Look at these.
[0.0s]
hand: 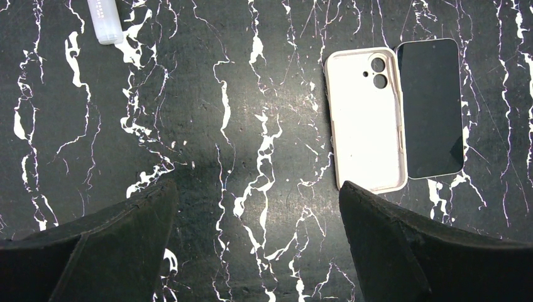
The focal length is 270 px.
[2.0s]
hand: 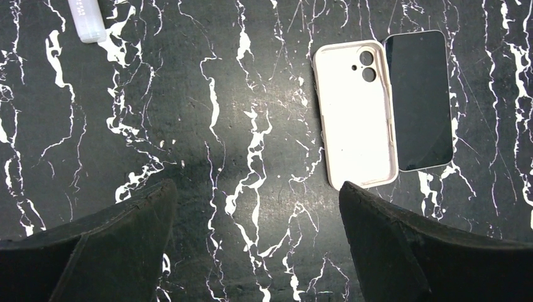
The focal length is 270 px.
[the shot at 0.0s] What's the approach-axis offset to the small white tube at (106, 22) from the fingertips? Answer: 17.1 cm
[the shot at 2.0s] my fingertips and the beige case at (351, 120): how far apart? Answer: 17.7 cm
